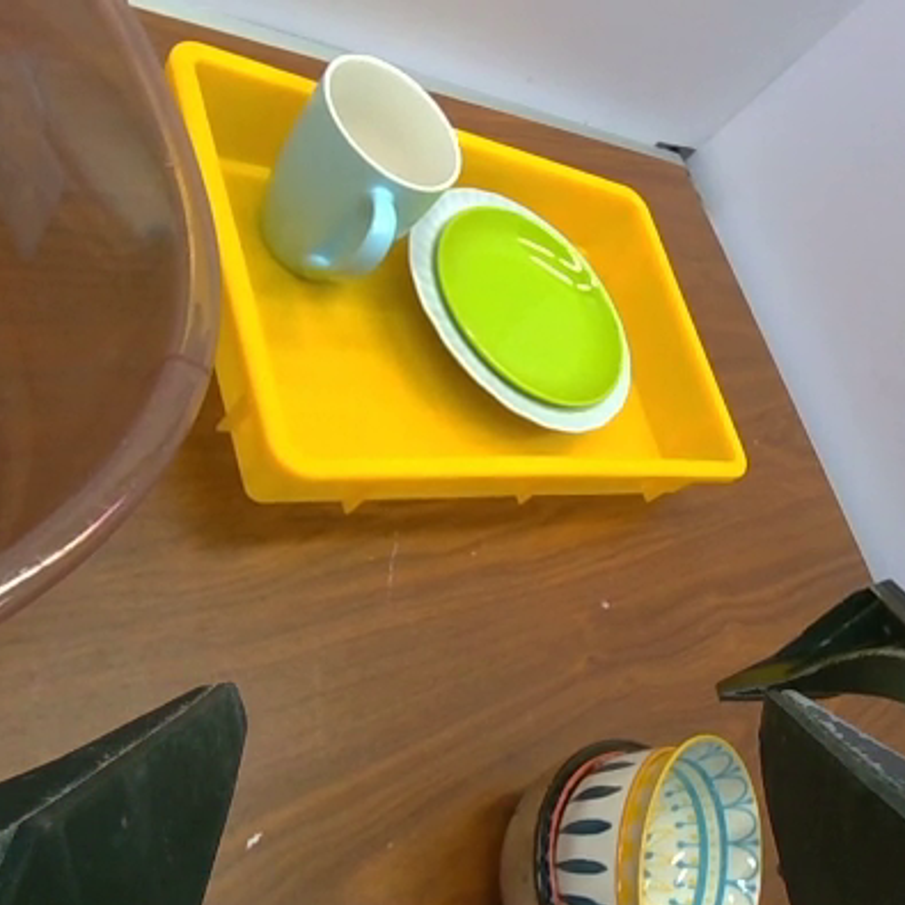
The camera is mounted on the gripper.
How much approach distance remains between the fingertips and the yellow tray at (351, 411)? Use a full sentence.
Moving straight along its axis, the tool tip reaches the level of the yellow tray at (351, 411) after 31.8 centimeters.

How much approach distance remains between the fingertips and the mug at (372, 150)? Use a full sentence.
Moving straight along its axis, the tool tip reaches the level of the mug at (372, 150) after 39.9 centimeters.

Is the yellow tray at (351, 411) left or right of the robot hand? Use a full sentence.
With respect to the fingers, the yellow tray at (351, 411) is located on the left.

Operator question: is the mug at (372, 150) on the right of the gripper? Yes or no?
no

